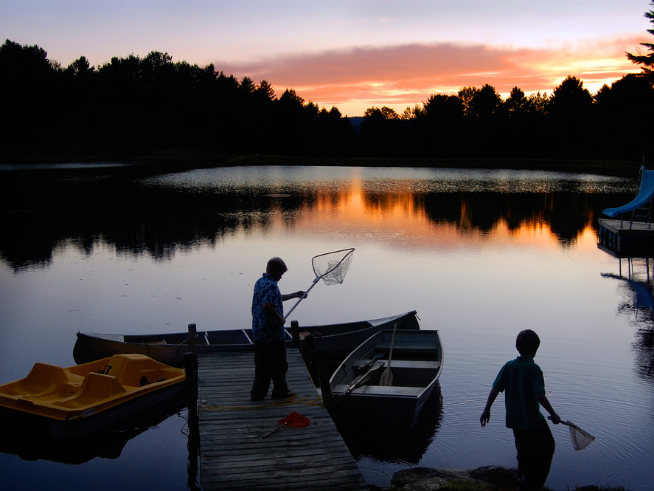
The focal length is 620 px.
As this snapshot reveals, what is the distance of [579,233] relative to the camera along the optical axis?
28.0 meters

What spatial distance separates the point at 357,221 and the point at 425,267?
39.5 feet

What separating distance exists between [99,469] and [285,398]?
2.65 m

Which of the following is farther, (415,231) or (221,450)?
(415,231)

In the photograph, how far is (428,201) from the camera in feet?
134

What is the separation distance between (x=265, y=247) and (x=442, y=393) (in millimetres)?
14622

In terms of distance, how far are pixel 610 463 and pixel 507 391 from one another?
3177 millimetres

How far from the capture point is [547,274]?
19.3m

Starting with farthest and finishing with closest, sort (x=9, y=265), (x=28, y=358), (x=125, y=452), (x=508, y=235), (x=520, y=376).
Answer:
(x=508, y=235)
(x=9, y=265)
(x=28, y=358)
(x=125, y=452)
(x=520, y=376)

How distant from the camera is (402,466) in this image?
8.15 m

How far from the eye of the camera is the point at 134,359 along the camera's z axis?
9.89m

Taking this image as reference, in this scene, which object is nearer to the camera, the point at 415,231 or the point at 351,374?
the point at 351,374

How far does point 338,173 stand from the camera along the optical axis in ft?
253

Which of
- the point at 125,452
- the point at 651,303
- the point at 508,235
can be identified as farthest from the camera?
the point at 508,235

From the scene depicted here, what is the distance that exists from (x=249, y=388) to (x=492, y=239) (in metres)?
18.9

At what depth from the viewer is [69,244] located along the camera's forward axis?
2488 centimetres

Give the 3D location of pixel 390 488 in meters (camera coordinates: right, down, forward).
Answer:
(0.71, 2.73, 6.93)

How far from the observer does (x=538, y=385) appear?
568 centimetres

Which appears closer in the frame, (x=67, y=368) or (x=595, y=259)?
(x=67, y=368)

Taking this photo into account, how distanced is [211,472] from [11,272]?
52.0 feet

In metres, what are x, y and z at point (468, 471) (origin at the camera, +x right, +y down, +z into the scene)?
(1.67, 2.65, 7.23)

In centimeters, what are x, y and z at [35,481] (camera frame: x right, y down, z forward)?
(-378, 305, 806)

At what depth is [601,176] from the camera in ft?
221
